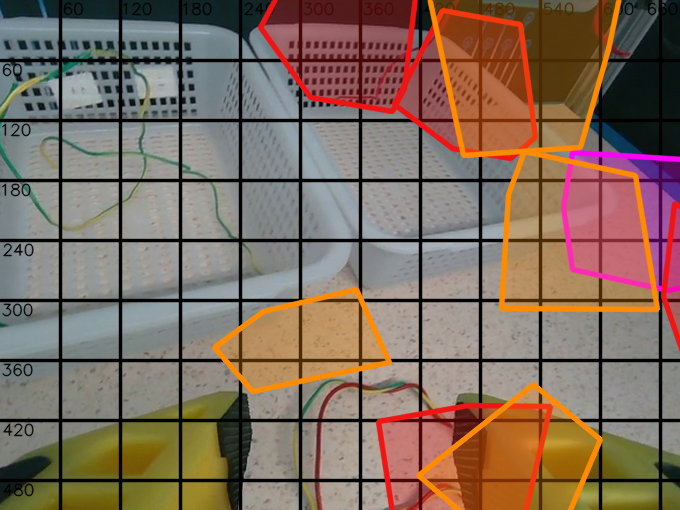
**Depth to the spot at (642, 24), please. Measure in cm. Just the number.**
66.0

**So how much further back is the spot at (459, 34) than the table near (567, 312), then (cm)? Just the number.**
18.2

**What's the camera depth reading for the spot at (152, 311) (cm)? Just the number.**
22.8

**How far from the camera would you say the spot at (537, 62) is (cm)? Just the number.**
69.2

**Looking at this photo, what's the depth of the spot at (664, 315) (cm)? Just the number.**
44.7

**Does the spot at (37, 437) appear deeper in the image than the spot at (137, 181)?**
no

